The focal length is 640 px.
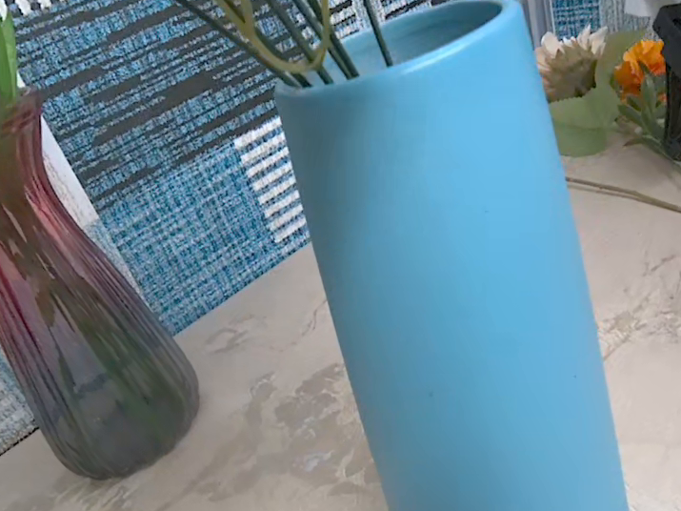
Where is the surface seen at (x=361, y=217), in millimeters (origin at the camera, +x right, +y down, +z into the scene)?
(6, -8, 171)

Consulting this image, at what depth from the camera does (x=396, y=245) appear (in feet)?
0.561

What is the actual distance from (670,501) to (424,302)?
0.186 meters

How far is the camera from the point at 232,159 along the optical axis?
642mm

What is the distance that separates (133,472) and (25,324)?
0.367 ft

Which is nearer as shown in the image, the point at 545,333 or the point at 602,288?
the point at 545,333

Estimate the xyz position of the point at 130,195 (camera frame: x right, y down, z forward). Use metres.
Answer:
(-0.180, -0.044, 0.591)

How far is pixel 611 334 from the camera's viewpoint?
0.385 metres

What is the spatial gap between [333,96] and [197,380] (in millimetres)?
348

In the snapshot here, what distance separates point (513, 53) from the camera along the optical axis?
16.7cm

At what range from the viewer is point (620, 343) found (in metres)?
0.375

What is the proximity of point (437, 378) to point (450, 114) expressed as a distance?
0.227 feet

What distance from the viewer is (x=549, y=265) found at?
0.181 metres

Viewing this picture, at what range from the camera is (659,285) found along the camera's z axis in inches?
16.15

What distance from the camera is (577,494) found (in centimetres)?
20.5

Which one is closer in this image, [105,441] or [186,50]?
[105,441]

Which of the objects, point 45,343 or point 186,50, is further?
point 186,50
